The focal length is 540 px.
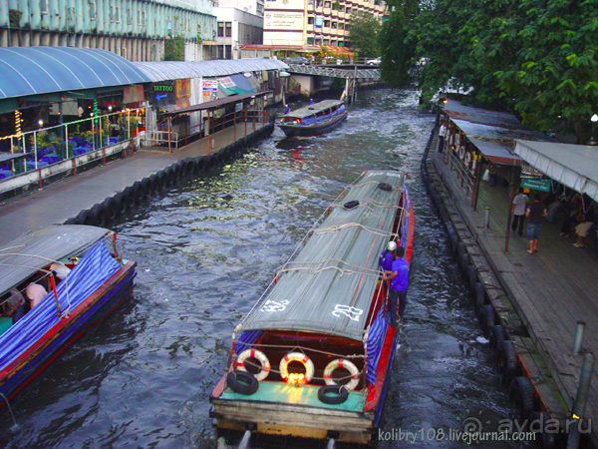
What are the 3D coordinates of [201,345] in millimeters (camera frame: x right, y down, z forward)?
(-2197, 2738, 12297)

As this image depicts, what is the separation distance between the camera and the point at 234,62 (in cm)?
4862

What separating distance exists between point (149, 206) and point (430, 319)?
514 inches

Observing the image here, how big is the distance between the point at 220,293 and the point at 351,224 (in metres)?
4.32

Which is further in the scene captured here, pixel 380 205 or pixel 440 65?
pixel 440 65

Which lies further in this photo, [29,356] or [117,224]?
[117,224]

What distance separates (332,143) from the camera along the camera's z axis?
39.0m

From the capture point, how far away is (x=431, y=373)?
1131 centimetres

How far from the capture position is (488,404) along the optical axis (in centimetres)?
1023

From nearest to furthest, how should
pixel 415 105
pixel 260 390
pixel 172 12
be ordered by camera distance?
pixel 260 390 → pixel 172 12 → pixel 415 105

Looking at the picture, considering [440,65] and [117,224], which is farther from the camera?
[440,65]

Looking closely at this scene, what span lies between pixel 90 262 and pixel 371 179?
946cm

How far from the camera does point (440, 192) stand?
23859mm

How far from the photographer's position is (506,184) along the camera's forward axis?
2305 cm

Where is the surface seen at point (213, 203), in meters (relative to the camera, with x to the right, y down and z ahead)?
(-3.63, -0.91, 23.16)

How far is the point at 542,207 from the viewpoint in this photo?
14383 millimetres

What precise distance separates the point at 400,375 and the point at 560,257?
6.44 meters

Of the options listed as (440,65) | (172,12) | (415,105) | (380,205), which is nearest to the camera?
(380,205)

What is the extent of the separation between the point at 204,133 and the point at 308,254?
2653cm

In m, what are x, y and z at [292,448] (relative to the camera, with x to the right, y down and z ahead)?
(-0.10, 3.49, 8.48)

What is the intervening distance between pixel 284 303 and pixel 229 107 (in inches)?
1379

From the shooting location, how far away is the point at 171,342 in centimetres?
1237

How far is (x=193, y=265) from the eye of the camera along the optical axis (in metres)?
16.4
